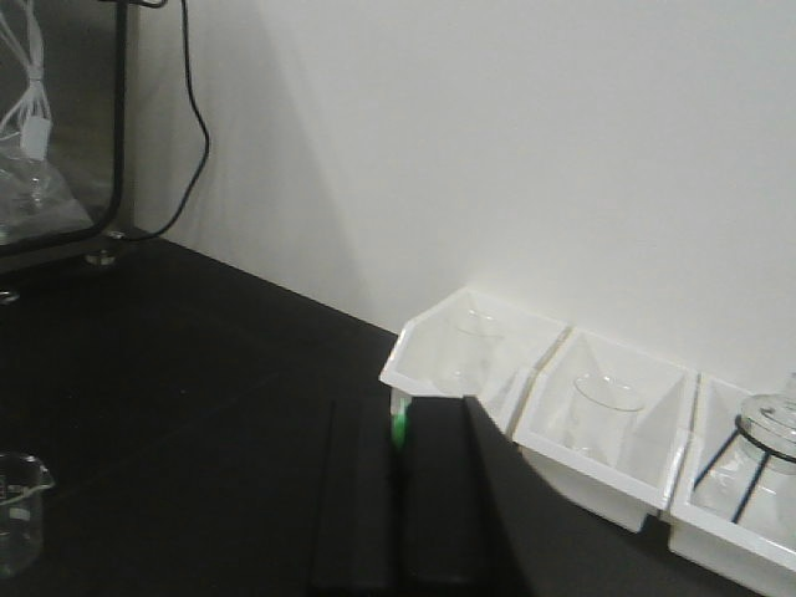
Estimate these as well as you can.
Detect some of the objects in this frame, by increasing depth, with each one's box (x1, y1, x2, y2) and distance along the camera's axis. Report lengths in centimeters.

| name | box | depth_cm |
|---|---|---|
| green object | [392, 409, 408, 451] | 11.3 |
| glass beaker | [0, 453, 55, 578] | 46.6 |
| white plastic tray | [668, 376, 796, 597] | 55.0 |
| white plastic tray | [514, 330, 696, 532] | 59.5 |
| glass beaker | [565, 373, 644, 466] | 65.9 |
| glass beaker | [433, 305, 502, 396] | 82.3 |
| white plastic tray | [379, 287, 568, 432] | 83.3 |
| clear plastic bag | [0, 136, 93, 245] | 86.6 |

